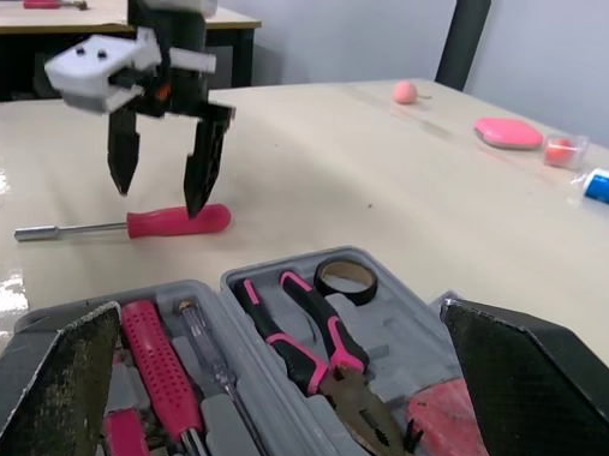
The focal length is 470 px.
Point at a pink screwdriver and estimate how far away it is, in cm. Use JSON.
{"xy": [168, 221], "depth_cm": 38.4}
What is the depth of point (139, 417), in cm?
23.3
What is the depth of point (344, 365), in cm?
25.9
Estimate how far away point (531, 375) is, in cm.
7.0
